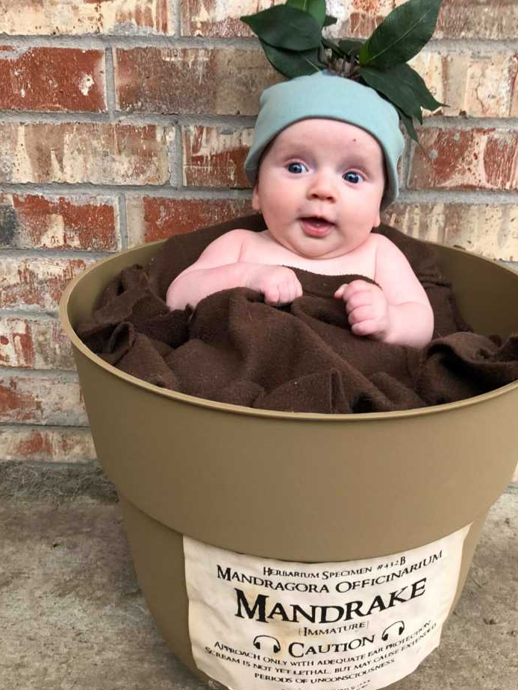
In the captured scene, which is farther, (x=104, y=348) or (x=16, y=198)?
(x=16, y=198)

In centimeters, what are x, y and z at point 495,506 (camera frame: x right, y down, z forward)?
(39, 26, 117)

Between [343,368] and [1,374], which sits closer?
[343,368]

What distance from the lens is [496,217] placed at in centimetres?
104

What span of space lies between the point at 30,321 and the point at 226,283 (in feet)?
1.43

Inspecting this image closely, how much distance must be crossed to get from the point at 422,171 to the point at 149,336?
472 mm

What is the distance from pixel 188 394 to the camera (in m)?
0.69

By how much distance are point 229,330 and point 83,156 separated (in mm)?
440

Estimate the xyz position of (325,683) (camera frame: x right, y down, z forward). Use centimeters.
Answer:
(7, 35, 74)

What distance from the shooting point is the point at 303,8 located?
880 millimetres

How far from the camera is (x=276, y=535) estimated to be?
2.08ft

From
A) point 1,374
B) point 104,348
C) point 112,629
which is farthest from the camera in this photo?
point 1,374

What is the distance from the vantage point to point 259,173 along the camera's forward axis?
2.98 feet

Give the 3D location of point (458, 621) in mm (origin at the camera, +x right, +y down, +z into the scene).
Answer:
(265, 367, 953)

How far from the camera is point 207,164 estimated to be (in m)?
1.04

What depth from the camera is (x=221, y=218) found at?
3.51 ft

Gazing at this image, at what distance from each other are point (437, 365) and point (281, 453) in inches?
8.3

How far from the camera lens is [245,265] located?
86 cm

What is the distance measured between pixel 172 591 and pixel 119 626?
0.23 metres

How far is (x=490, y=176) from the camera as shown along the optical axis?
1.02 meters

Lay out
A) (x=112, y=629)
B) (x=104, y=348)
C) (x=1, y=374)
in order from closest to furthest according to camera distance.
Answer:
(x=104, y=348)
(x=112, y=629)
(x=1, y=374)

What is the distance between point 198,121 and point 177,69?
74 millimetres
